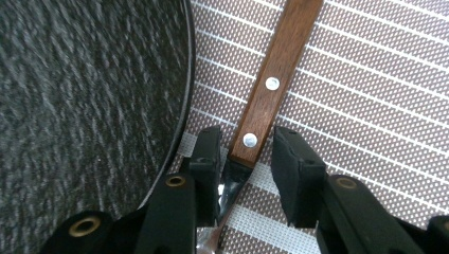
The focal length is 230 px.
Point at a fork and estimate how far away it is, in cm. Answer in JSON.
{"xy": [268, 90], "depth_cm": 9.1}
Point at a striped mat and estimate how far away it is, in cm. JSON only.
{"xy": [371, 79], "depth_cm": 11.6}
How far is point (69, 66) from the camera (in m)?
0.113
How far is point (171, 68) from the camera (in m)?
0.100
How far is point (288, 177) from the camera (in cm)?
7.5
